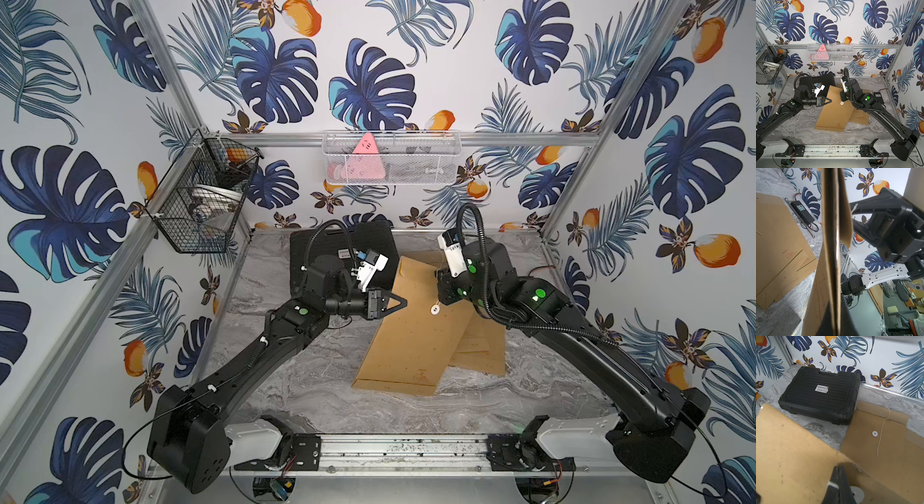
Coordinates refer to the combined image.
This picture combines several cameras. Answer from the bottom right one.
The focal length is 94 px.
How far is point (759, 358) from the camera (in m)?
0.561
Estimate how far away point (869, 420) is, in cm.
45.8
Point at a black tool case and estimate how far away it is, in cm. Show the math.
Pixel: (822, 394)
Edge pixels: (788, 384), (856, 401)
Apparent size = sqrt((856 - 788)^2 + (401 - 384)^2) = 70 px
True size ≈ 36.4 cm
Distance from the camera = focal length * true size / apparent size = 94 * 36.4 / 70 = 48.9 cm
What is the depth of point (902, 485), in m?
0.333
